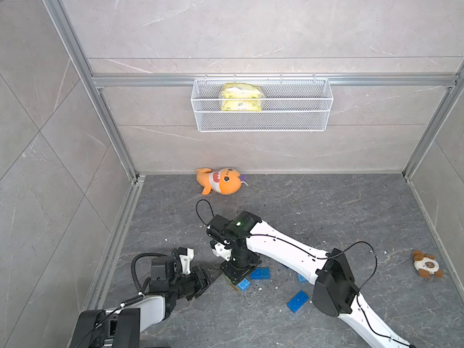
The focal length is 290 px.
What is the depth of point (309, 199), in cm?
115.2
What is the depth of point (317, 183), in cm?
120.4
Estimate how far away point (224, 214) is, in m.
1.098
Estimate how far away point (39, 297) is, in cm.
74.6
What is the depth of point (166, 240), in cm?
102.9
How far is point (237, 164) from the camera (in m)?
1.233
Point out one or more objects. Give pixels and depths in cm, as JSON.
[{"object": "orange plush fish toy", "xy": [227, 181], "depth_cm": 108.4}, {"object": "blue small lego brick", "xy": [260, 273], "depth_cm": 92.8}, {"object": "blue lego brick", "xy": [298, 300], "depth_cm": 86.8}]
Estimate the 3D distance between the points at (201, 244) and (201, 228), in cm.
7.3
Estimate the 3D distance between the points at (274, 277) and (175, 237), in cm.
38.0
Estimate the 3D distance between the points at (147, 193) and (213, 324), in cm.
59.6
